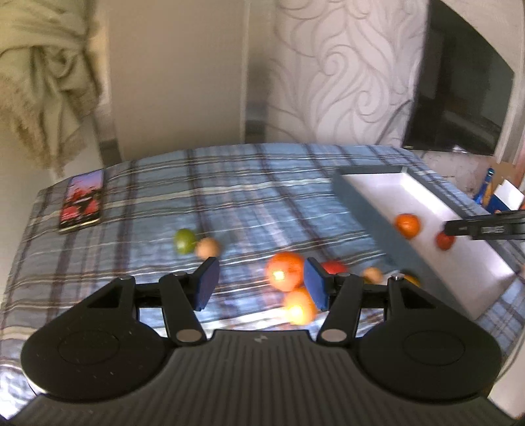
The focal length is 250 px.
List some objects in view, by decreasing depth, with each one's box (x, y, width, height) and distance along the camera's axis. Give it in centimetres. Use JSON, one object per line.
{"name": "gray tray", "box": [332, 165, 184, 154], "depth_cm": 41.6}
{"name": "smartphone", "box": [58, 169, 46, 63], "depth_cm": 30.0}
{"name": "orange fruit", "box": [394, 214, 27, 26], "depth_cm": 27.6}
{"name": "red fruit", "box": [435, 231, 20, 20], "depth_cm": 26.2}
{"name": "green lime", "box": [174, 228, 23, 26], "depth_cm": 25.4}
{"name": "brown egg", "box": [195, 237, 26, 23], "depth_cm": 24.8}
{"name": "brown egg", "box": [362, 267, 21, 17], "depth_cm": 22.5}
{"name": "red fruit", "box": [321, 261, 27, 13], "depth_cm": 22.1}
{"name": "orange fruit", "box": [266, 252, 38, 40], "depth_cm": 21.8}
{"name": "orange fruit", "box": [283, 286, 34, 39], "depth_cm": 19.0}

